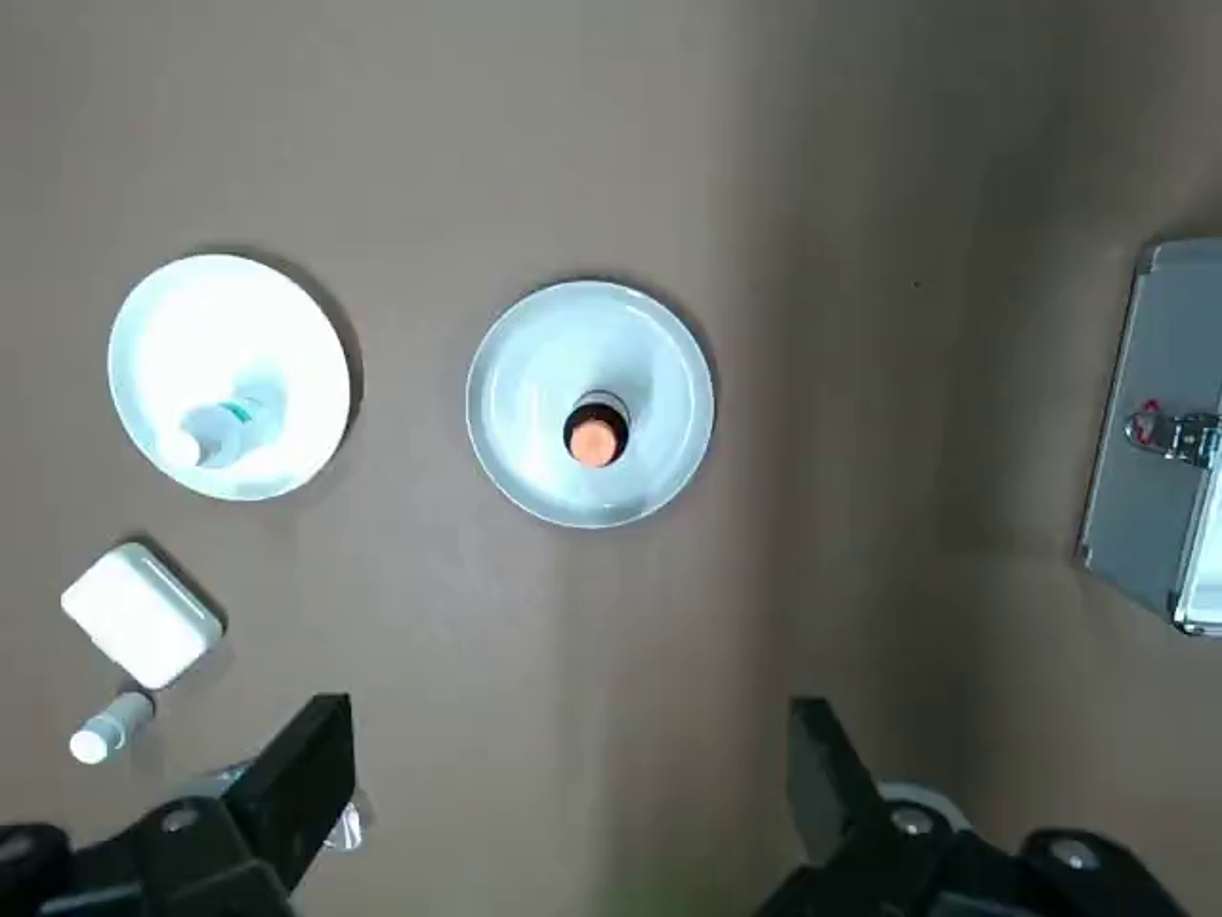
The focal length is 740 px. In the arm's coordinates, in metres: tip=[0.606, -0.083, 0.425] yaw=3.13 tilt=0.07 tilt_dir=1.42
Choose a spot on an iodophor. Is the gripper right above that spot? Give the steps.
Iodophor: pixel (596, 434)
Where the gripper would land: (615, 448)
Error right in the image ≈ -0.012 m
Error up in the image ≈ 0.009 m
Image right, in the arm's axes = (cos(yaw), sin(yaw)) = (cos(3.13), sin(3.13)) = (-1.000, 0.012)
Image up, in the arm's axes = (-sin(yaw), cos(yaw)) = (-0.012, -1.000)
Move = error right · image right + error up · image up = -0.012 · (-1.000, 0.012) + 0.009 · (-0.012, -1.000) = (0.012, -0.009) m
Target = tip + move = (0.606, -0.083) + (0.012, -0.009) = (0.618, -0.092) m
Distance to move = √(0.012² + (-0.009)²) = 0.015 m
Lined up (within 0.02 m)? 0.015 < 0.02, so yes
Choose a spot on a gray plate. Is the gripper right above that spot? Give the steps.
Gray plate: pixel (657, 363)
Where the gripper would land: (615, 448)
Error right in the image ≈ 0.029 m
Error up in the image ≈ 0.047 m
Image right, in the arm's axes = (cos(yaw), sin(yaw)) = (cos(3.13), sin(3.13)) = (-1.000, 0.012)
Image up, in the arm's axes = (-sin(yaw), cos(yaw)) = (-0.012, -1.000)
Move = error right · image right + error up · image up = 0.029 · (-1.000, 0.012) + 0.047 · (-0.012, -1.000) = (-0.030, -0.047) m
Target = tip + move = (0.606, -0.083) + (-0.030, -0.047) = (0.576, -0.130) m
Distance to move = √((-0.030)² + (-0.047)²) = 0.056 m
Lined up (within 0.02 m)? 0.056 ≥ 0.02, so no
